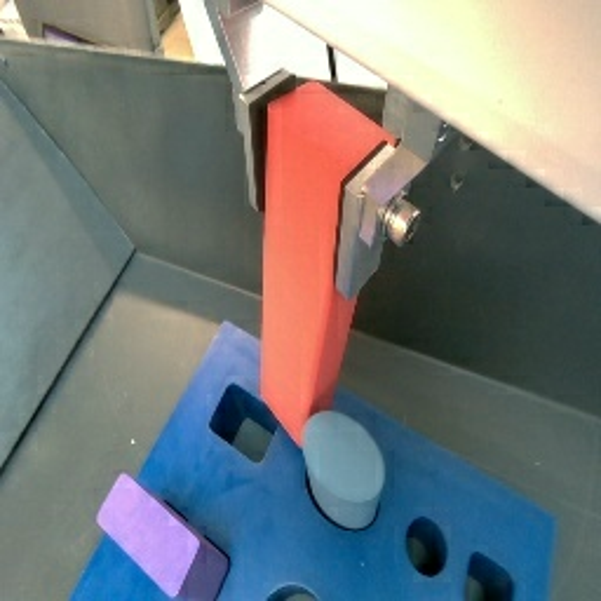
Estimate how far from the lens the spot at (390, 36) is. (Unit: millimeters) 76
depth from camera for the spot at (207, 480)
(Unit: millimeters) 229
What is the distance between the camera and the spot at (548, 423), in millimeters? 268
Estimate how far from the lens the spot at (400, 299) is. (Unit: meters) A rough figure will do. 0.29
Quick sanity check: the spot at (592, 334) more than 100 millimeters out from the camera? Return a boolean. true
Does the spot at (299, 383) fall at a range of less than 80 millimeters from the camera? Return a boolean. false
